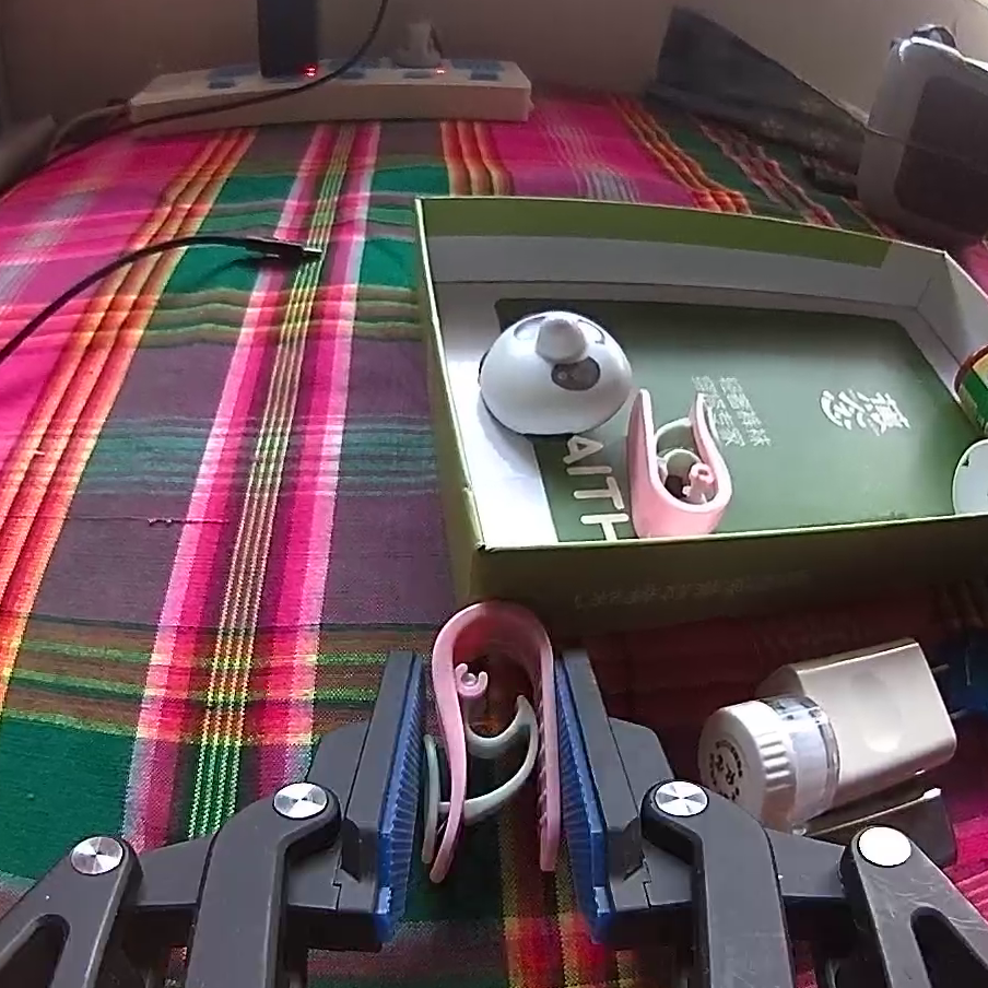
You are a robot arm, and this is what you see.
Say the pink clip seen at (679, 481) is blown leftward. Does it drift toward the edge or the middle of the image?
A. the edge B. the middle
B
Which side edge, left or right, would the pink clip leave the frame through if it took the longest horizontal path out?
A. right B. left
B
